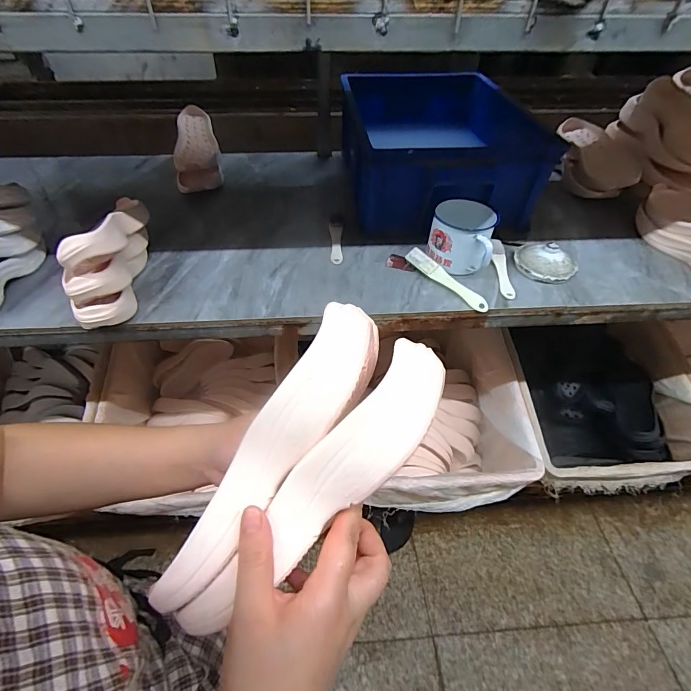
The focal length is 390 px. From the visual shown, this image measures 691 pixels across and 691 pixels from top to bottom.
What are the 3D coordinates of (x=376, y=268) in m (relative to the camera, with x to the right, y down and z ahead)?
(0.054, -0.140, 0.702)

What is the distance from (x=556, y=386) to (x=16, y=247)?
4.114 feet

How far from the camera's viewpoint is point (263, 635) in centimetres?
21.9

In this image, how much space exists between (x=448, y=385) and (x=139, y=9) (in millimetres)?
1115

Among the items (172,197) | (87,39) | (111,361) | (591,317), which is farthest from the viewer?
(111,361)

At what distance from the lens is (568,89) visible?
2018 mm

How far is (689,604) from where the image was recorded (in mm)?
1240

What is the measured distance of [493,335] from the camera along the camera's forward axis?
1.228 m

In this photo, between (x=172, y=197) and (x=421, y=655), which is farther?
(x=421, y=655)

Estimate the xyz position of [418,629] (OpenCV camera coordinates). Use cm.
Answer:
(19.8, 78.3, 114.3)

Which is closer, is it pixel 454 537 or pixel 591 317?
pixel 591 317

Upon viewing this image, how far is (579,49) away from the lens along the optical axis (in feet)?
1.229

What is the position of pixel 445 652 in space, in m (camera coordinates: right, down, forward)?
(0.266, 0.822, 1.119)

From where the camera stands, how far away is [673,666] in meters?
1.137

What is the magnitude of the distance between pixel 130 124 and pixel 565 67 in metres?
2.047

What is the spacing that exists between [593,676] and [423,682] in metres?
0.447

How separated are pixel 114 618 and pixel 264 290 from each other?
0.481 meters

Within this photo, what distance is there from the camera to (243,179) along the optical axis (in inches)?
37.12

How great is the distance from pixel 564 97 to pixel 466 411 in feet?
6.196

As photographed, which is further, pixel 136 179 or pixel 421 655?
pixel 421 655

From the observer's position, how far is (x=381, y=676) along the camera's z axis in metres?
1.075

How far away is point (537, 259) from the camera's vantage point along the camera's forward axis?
0.685 metres

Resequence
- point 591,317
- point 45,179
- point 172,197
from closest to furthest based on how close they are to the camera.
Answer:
1. point 591,317
2. point 172,197
3. point 45,179
